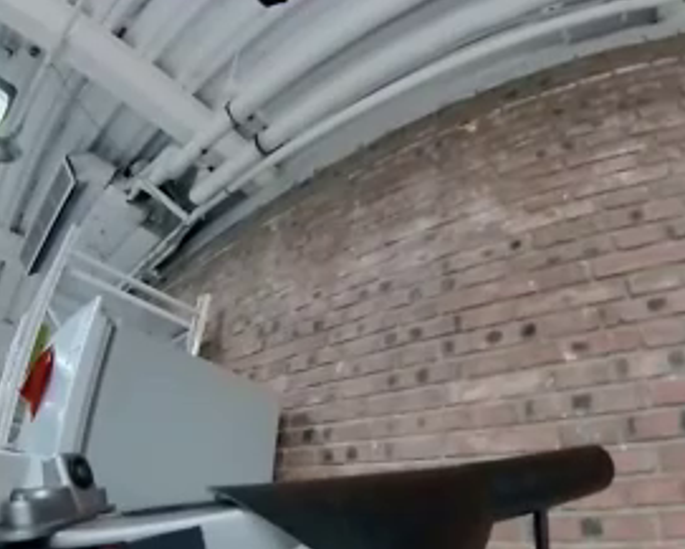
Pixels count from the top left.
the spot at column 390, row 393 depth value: 89.4 cm
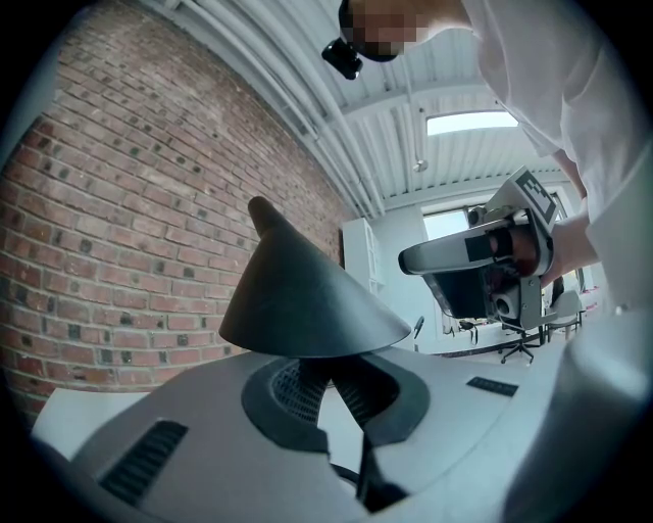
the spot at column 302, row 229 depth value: 111.6 cm
